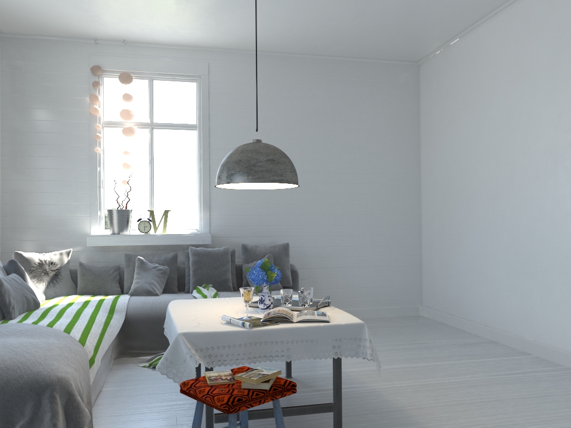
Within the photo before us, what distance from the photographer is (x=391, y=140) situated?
23.4 feet

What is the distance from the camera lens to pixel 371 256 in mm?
7055

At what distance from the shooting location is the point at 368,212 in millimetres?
7045

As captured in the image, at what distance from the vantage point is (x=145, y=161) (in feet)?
21.1

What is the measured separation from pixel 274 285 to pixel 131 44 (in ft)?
11.7

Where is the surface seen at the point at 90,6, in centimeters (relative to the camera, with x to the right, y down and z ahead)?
(-208, -232, 529)

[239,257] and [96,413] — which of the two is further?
[239,257]

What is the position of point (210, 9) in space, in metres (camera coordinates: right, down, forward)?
(-0.82, -2.33, 5.40)

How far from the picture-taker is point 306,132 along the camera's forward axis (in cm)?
685

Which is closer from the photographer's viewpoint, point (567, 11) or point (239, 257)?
point (567, 11)

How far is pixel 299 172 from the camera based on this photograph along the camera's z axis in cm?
683

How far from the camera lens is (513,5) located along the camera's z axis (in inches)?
206

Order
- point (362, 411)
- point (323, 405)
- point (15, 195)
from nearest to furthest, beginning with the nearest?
point (323, 405) → point (362, 411) → point (15, 195)

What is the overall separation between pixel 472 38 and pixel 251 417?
5.16m

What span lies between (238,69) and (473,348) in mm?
4513

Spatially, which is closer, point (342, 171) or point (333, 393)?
point (333, 393)

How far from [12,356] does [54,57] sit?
445 cm

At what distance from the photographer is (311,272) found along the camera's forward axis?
22.5 ft

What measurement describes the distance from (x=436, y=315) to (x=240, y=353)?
4607mm

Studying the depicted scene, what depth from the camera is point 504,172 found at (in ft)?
17.7

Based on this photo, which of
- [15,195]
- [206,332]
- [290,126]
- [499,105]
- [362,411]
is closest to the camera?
[206,332]

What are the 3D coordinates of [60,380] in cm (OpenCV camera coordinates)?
(-130, 91, 286)

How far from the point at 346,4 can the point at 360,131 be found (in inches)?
81.5
